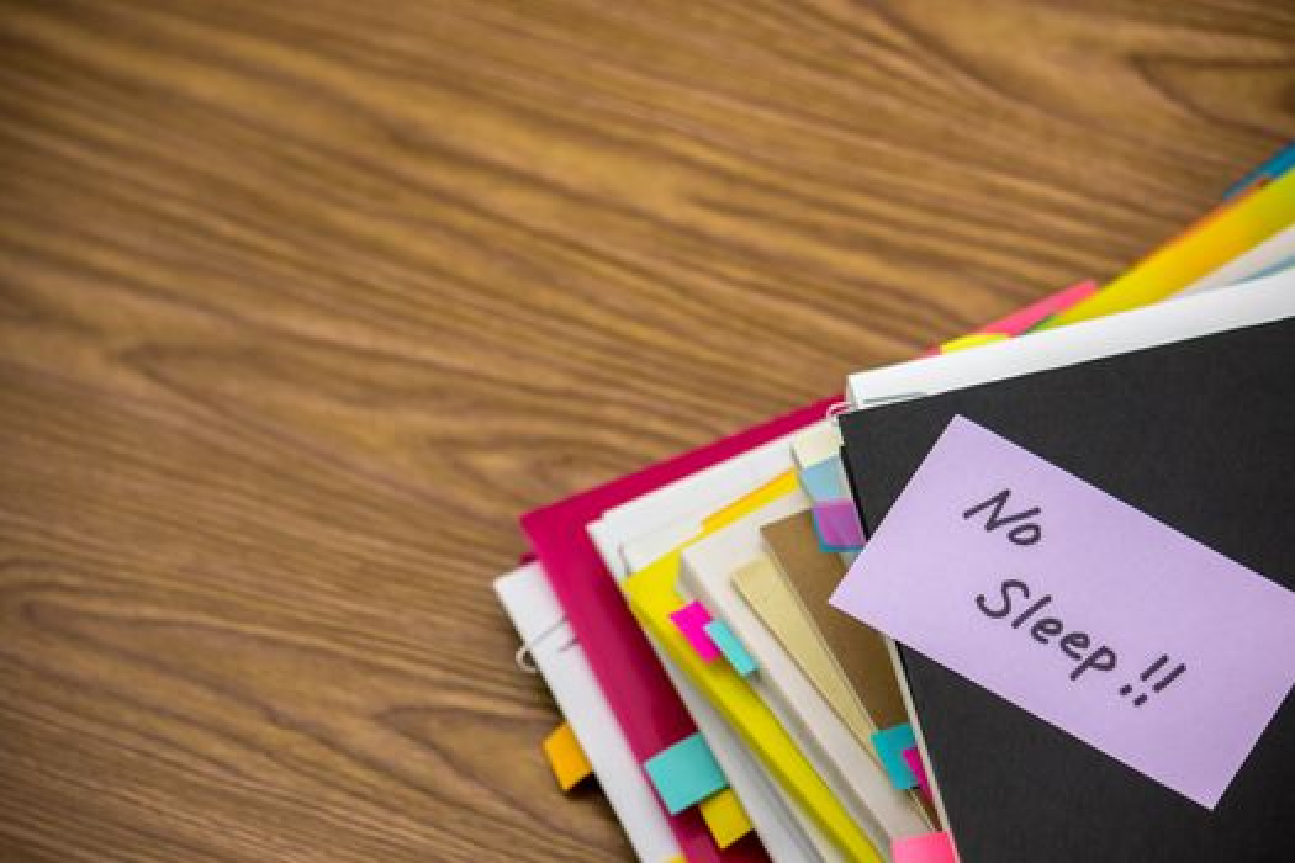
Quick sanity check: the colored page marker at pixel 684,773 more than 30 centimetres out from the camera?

yes

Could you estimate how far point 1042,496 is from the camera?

57.0 centimetres

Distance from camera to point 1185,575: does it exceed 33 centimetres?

yes

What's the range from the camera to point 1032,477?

57.2 centimetres

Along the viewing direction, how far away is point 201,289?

77.0 centimetres

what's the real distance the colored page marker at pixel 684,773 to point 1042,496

16.1 centimetres

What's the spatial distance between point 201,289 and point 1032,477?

36.0 centimetres

